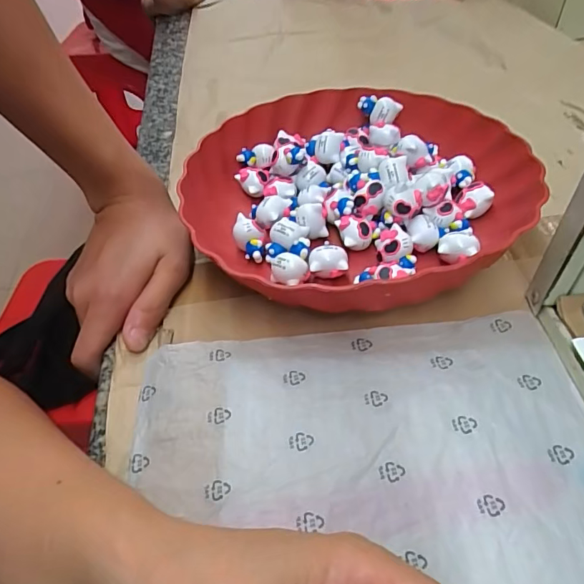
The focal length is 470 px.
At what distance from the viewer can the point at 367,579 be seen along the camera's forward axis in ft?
0.458

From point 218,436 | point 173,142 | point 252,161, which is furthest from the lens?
point 173,142

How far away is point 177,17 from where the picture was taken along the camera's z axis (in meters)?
0.726

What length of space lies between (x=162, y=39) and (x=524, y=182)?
558 mm

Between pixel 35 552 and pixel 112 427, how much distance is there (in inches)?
3.36

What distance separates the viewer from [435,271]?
0.807 feet

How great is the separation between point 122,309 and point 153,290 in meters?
0.022

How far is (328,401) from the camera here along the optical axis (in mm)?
251

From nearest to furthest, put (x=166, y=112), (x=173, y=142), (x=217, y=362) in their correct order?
(x=217, y=362) → (x=173, y=142) → (x=166, y=112)

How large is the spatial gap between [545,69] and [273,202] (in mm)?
348

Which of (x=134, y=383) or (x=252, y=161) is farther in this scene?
(x=252, y=161)

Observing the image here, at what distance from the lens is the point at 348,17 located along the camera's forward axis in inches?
25.65

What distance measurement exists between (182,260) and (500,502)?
0.763 feet

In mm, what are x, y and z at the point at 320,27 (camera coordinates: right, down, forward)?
(38, -357, 633)

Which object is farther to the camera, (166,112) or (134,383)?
(166,112)

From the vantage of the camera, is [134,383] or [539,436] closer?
[539,436]

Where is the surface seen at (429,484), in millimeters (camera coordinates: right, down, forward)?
(65, 91, 222)

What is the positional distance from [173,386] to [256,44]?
53.3cm

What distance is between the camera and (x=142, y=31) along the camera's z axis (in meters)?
1.252

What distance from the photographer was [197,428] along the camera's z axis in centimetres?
24.6

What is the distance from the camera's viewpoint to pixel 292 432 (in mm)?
239

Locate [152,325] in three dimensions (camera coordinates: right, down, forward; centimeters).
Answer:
(-8.9, 2.2, 29.9)

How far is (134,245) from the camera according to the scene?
30.6 centimetres
